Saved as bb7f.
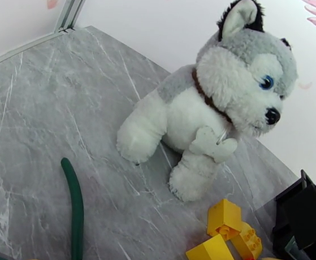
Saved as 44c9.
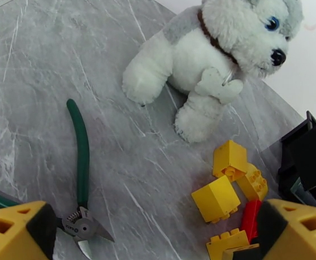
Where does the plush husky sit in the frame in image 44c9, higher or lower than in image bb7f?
higher
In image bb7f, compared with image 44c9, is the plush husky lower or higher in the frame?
lower
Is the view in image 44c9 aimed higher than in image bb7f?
no
